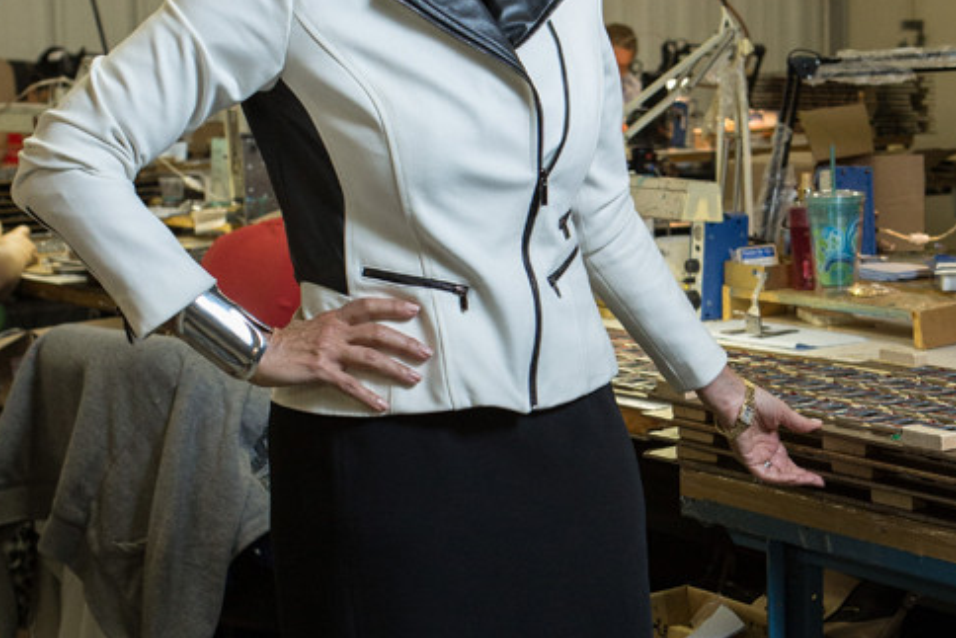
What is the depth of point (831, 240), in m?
3.23
